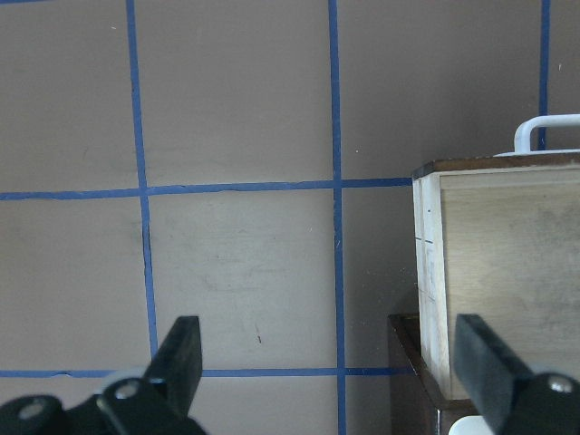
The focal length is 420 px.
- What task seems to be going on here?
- The gripper may be getting ready to interact with the wooden object on the right, but the exact task isn't clear.
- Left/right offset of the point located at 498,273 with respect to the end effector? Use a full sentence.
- Measured left/right from the fingertips, the point located at 498,273 sits 16.7 centimeters right.
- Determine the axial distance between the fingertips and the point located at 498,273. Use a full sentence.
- Counting only the direction the gripper points, the point located at 498,273 is ahead of the jaw tips by 22.2 centimeters.
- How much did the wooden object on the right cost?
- The photo can't tell us what it cost.
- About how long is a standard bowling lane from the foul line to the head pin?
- It is 60 feet, or about 18.3 metres.
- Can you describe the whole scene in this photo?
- A plain grey surface is marked with a grid of blue lines. A box-like wooden object with a pale panel and darker brown edges sits on the right, with a white handle-like loop near its top. Dark gripper fingers show at the bottom left and bottom right.
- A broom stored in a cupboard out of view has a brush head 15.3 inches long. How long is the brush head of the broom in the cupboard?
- 15.3 inches
